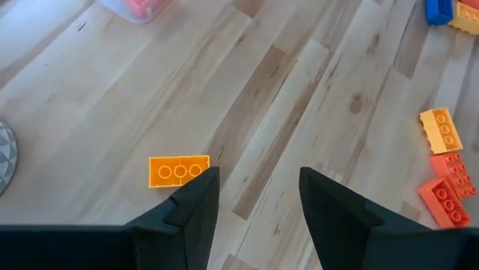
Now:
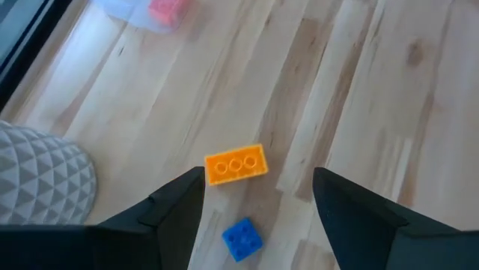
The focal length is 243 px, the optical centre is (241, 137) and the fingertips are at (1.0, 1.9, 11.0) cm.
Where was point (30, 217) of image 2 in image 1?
out of view
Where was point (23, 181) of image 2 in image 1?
out of view
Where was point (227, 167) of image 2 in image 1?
[171, 172]
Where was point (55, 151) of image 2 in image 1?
out of view
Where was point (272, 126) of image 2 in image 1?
[223, 140]
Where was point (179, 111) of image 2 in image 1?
[133, 105]
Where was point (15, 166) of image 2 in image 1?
out of view
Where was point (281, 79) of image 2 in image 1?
[240, 99]
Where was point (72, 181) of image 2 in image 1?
out of view
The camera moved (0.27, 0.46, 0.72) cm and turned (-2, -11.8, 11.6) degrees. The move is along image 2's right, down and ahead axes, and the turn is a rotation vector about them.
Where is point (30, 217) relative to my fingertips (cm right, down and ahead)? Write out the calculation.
Match in image 1: out of view, so can't triangulate
Depth: about 19.2 cm
Right of the camera: about -16.9 cm
Down from the camera: about 6.4 cm
From the fingertips = (right, down, depth) - fingertips = (-16.9, 6.4, 19.2) - (1.0, 1.9, 11.0) = (-17.9, 4.5, 8.2) cm
Would the fingertips close on that exact spot? no
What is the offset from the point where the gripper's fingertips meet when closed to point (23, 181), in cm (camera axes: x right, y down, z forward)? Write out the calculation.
Match in image 1: out of view, so can't triangulate
Depth: about 18.5 cm
Right of the camera: about -16.8 cm
Down from the camera: about 3.4 cm
From the fingertips = (right, down, depth) - fingertips = (-16.8, 3.4, 18.5) - (1.0, 1.9, 11.0) = (-17.8, 1.5, 7.5) cm
Would the fingertips close on that exact spot? no
